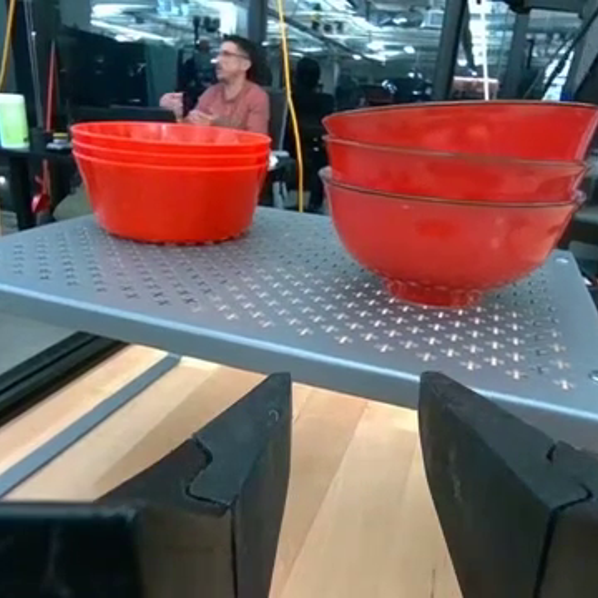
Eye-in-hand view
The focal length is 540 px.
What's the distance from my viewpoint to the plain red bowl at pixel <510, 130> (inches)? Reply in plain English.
From where the picture was taken, the plain red bowl at pixel <510, 130> is about 7.7 in away.
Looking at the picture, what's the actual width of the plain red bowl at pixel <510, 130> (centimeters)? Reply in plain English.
The plain red bowl at pixel <510, 130> is approximately 1.8 cm in width.
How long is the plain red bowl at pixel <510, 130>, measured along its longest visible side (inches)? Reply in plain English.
A ruler laid along the plain red bowl at pixel <510, 130> would read about 4.2 in.
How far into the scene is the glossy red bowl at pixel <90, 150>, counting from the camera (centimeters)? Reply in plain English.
The depth of the glossy red bowl at pixel <90, 150> is 30.3 cm.
